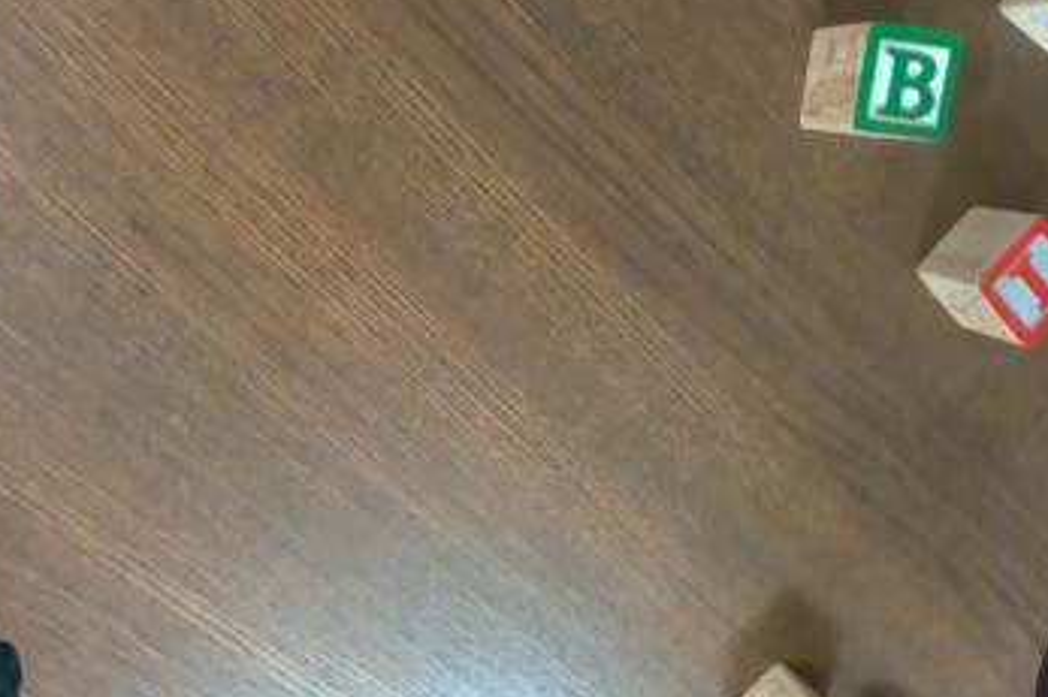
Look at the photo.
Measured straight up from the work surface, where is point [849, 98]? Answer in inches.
Its height is 1.0 in.

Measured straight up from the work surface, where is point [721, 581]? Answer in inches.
Its height is 0.0 in.

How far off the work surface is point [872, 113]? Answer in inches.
It's 1.2 in up.

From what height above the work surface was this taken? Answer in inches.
The camera is at 11.3 in.

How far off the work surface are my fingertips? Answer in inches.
The tips are 8.0 in up.

